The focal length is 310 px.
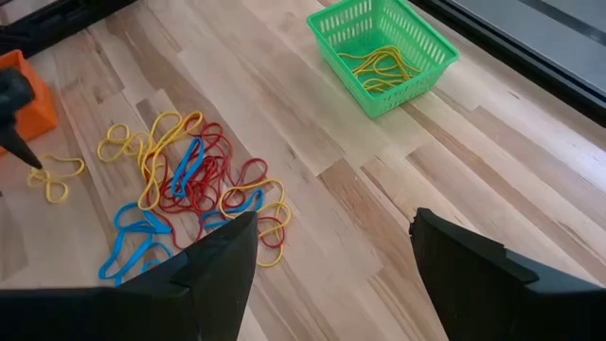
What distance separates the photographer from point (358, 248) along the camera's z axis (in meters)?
0.306

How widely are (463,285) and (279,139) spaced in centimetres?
31.3

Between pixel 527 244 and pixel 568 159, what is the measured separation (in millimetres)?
108

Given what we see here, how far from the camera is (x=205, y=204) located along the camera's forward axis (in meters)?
0.347

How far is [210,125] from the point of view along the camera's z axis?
0.394 metres

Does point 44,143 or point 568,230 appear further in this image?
point 44,143

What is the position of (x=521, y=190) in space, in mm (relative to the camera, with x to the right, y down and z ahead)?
(216, 20, 310)

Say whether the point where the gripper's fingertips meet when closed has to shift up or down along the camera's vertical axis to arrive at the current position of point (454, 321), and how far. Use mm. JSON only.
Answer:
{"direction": "down", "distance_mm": 21}

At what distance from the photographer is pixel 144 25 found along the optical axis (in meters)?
0.499

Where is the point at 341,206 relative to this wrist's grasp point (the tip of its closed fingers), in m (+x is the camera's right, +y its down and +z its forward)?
(0.024, 0.019, 0.218)

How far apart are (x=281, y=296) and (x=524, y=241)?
9.36 inches

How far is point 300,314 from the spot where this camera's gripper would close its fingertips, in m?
0.212

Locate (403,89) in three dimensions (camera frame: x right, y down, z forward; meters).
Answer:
(0.102, -0.088, 0.329)

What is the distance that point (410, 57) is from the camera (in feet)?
1.277

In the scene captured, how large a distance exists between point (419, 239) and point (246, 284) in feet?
0.183

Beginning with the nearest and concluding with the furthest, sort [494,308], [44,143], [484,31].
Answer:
[494,308], [484,31], [44,143]

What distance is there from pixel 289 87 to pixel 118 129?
0.236 meters

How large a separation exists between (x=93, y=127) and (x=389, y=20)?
0.424 metres

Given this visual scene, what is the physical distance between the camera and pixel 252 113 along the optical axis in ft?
1.294

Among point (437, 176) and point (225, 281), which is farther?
point (437, 176)

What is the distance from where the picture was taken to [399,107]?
371mm

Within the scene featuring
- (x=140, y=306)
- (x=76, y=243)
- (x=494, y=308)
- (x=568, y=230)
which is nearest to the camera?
(x=140, y=306)

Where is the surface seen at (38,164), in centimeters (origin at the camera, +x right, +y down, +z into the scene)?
(-32.2, -0.8, 36.2)

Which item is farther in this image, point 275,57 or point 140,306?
point 275,57

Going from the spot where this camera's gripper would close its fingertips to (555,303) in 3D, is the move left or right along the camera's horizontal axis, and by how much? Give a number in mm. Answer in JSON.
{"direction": "right", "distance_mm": 31}

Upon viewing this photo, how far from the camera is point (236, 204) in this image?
0.343 metres

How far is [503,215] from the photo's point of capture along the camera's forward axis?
30.3 centimetres
